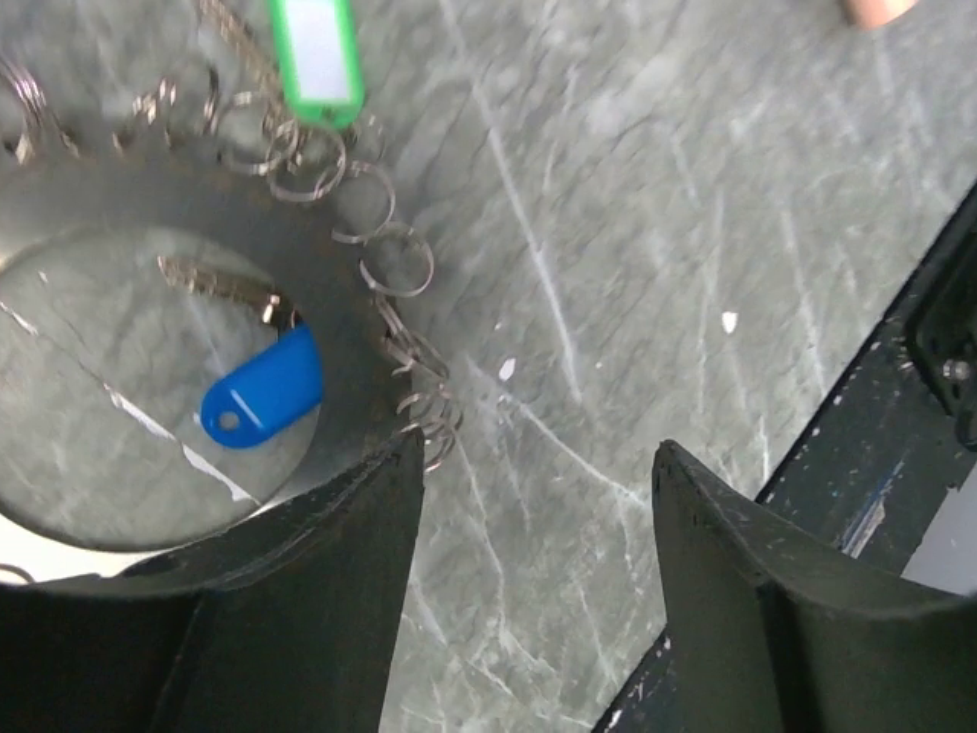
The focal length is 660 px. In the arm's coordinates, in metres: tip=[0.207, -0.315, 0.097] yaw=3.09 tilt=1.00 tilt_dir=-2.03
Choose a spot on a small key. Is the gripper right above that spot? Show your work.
Small key: pixel (187, 274)
Going straight down, the gripper lands at: (421, 421)
Error right in the image ≈ -0.067 m
Error up in the image ≈ 0.043 m
Image right, in the arm's axes = (cos(yaw), sin(yaw)) = (cos(3.09), sin(3.09)) = (-0.999, 0.052)
Image up, in the arm's axes = (-sin(yaw), cos(yaw)) = (-0.052, -0.999)
Move = error right × image right + error up × image up = -0.067 × (-0.999, 0.052) + 0.043 × (-0.052, -0.999) = (0.065, -0.046) m
New position = tip + move = (0.207, -0.315) + (0.065, -0.046) = (0.272, -0.361) m
Distance to move = √(0.065² + (-0.046)²) = 0.080 m
Lined up (within 0.02 m)? 0.080 ≥ 0.02, so no
